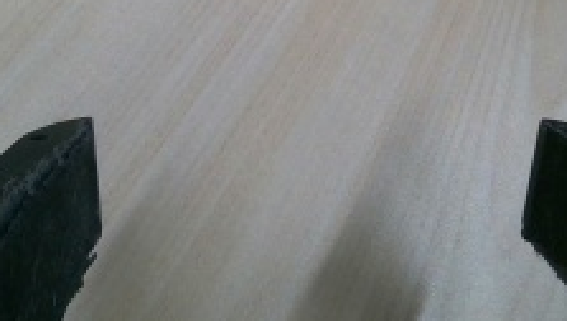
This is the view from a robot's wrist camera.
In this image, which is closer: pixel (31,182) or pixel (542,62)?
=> Pixel (31,182)
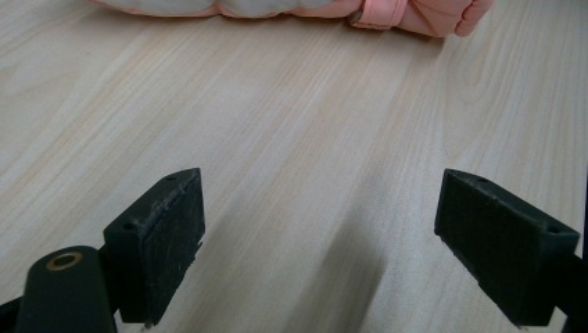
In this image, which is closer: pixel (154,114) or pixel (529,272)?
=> Pixel (529,272)
